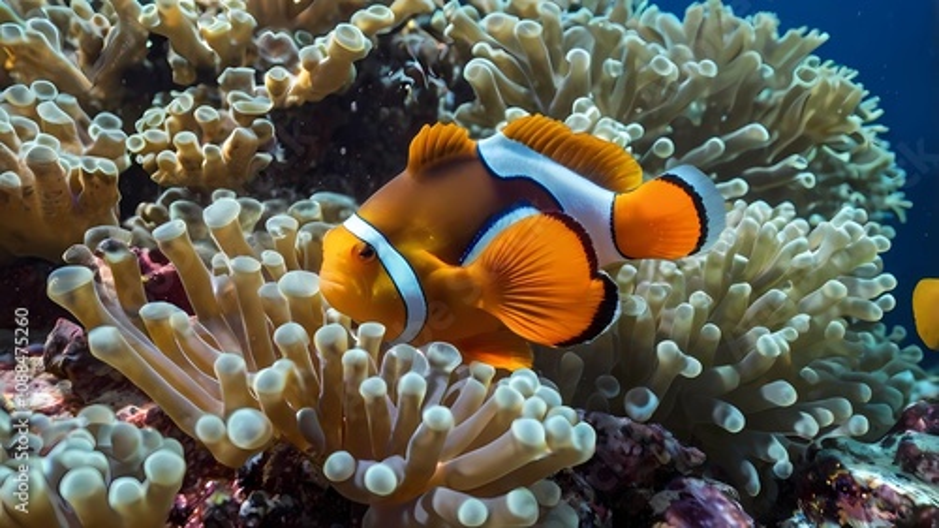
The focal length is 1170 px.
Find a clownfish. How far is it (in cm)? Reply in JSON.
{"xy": [511, 239], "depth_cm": 23.8}
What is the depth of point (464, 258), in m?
0.250
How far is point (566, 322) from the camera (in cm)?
24.2
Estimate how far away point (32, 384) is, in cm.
28.4
